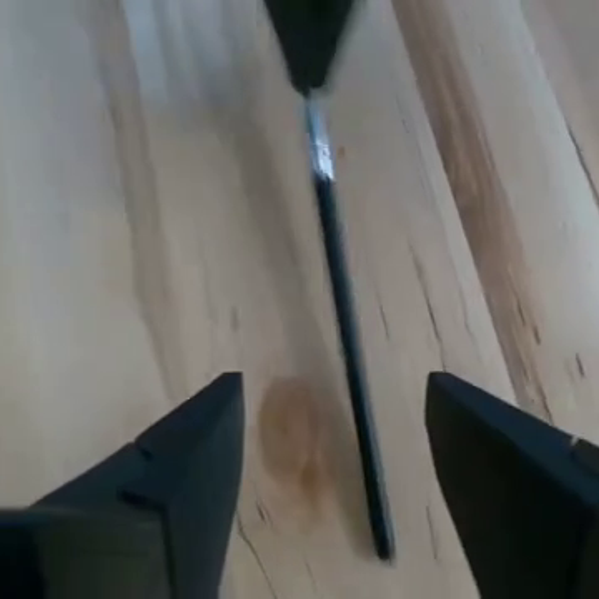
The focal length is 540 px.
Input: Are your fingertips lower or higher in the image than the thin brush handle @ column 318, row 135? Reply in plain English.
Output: In the image, the fingertips appear lower than the thin brush handle @ column 318, row 135.
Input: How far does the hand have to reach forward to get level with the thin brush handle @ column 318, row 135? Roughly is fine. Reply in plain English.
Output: The approach depth from the fingertips to the thin brush handle @ column 318, row 135 is about 0.08 m.
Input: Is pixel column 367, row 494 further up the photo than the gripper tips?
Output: No.
